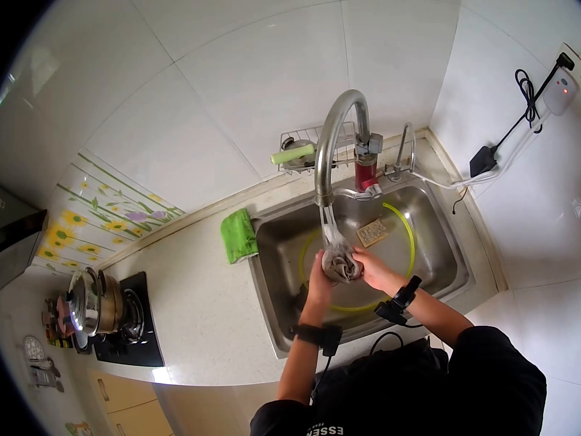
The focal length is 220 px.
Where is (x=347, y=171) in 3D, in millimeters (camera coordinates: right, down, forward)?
(176, -147, 673)

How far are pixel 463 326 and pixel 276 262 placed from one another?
2.108 ft

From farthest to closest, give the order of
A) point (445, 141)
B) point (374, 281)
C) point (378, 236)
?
point (378, 236) > point (445, 141) > point (374, 281)

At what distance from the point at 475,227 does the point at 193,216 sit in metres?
0.915

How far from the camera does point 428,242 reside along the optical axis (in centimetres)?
65.5

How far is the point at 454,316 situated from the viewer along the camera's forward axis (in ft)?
1.000

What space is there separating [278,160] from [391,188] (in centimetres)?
36.0

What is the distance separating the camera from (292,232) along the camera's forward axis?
0.821 metres

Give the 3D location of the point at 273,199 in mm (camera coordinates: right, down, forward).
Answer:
(-56, -58, 721)

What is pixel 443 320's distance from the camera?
0.311 m

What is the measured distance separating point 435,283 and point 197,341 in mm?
829

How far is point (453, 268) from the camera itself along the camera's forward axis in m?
0.535

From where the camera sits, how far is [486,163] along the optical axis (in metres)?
0.328

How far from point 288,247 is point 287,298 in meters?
0.189

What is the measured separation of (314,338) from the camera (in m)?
0.406

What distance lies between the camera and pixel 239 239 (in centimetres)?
66.5

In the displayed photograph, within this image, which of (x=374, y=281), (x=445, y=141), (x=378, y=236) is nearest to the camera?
(x=374, y=281)

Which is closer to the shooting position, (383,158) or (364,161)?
(364,161)

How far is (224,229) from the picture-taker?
0.700 metres

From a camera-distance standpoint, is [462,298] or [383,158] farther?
[383,158]

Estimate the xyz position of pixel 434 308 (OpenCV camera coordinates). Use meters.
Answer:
(0.263, 0.170, 0.327)

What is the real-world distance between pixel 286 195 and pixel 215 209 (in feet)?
0.803

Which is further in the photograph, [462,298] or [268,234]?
[268,234]
